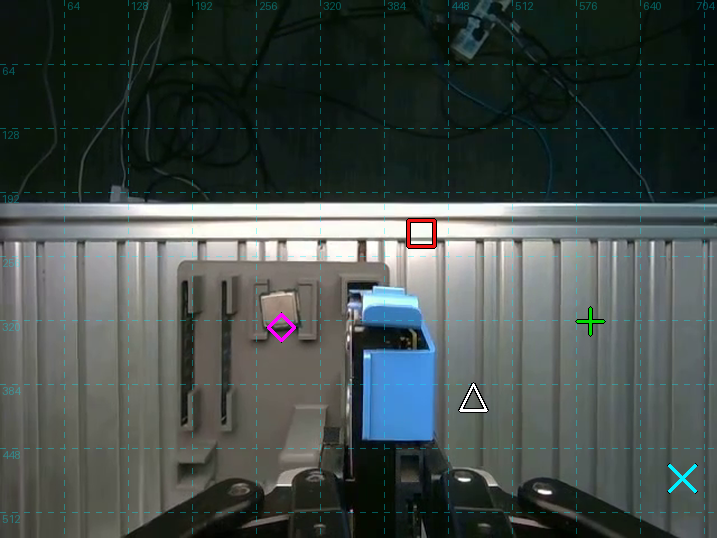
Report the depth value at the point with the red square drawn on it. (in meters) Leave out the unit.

0.448

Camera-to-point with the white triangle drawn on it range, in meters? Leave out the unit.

0.451

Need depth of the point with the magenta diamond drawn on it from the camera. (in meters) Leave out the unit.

0.425

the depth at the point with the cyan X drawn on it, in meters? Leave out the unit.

0.457

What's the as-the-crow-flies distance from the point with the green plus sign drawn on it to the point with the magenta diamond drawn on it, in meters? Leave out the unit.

0.315

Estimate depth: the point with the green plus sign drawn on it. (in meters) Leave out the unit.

0.454

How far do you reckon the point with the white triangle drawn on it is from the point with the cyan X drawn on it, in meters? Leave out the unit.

0.238

